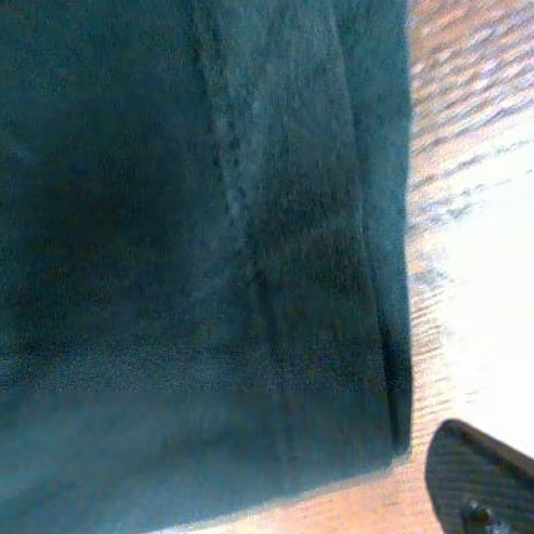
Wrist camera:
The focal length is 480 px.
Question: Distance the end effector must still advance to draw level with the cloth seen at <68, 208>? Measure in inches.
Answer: around 1.2in

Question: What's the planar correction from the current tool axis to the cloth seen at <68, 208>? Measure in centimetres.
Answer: 3.0cm to the left, 3.9cm up

